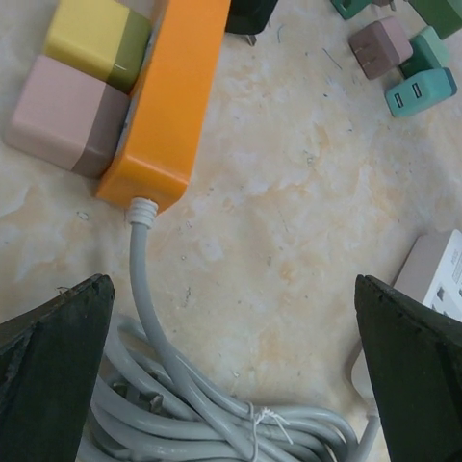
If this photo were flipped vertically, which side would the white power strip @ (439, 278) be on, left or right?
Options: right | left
right
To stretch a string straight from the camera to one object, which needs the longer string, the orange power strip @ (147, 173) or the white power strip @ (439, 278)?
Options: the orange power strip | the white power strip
the white power strip
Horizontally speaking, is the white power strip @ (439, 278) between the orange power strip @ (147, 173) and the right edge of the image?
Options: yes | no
yes
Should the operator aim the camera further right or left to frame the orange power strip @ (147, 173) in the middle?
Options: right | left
left
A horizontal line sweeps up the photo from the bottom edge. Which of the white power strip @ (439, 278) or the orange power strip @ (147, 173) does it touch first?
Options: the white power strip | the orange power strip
the white power strip
